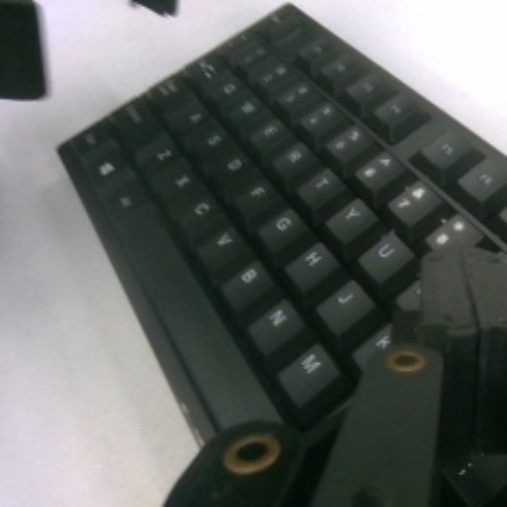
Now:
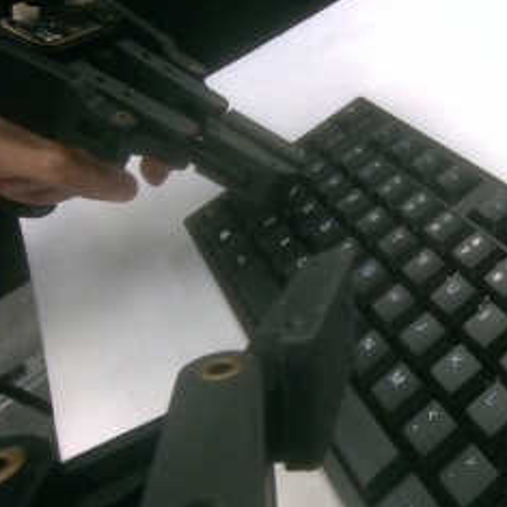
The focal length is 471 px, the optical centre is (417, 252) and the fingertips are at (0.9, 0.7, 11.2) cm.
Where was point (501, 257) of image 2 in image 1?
[448, 215]
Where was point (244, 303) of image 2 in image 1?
[128, 257]
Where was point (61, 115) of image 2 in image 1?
out of view
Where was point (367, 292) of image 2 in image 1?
[281, 251]
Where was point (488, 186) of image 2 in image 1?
[437, 124]
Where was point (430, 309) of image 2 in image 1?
[357, 276]
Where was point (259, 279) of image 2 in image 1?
[149, 228]
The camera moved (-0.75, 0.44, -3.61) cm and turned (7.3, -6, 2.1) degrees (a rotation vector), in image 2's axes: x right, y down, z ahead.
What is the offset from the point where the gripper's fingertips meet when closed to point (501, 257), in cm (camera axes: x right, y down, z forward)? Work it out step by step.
In image 1: (448, 215)
Lens distortion: small
Corrected for the turn = (448, 215) rotated by (-7.3, 6, -2.1) degrees = (498, 273)
Parallax in y = 273 - 257 = 16 px
Pixels from centre = 273 - 252 = 21 px
Depth = (focal length * move down - pixels from centre * move ahead) / parallax = (471 * 0.44 - 21 * (-3.61)) / 16 = (207.24 - (-75.81)) / 16 = 283.05 / 16 = 17.7 cm
Right of the camera = (x - centre x) * depth / focal length = (501 - 417) * 17.7 / 471 = 3.2 cm
Down from the camera = (y - centre y) * depth / focal length = (257 - 252) * 17.7 / 471 = 0.2 cm
Offset = (right, down, depth) - fingertips = (3.2, 0.2, 17.7) - (0.9, 0.7, 11.2) = (2.3, -0.5, 6.5) cm
Between the fingers? no
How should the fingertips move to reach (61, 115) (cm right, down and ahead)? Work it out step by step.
In image 1: out of view, so can't triangulate
Estimated depth: about 17.1 cm
Right of the camera: about -13.1 cm
Down from the camera: about -5.0 cm
Offset = (right, down, depth) - fingertips = (-13.1, -5.0, 17.1) - (0.9, 0.7, 11.2) = (-14.0, -5.7, 5.9) cm
Between the fingers? no
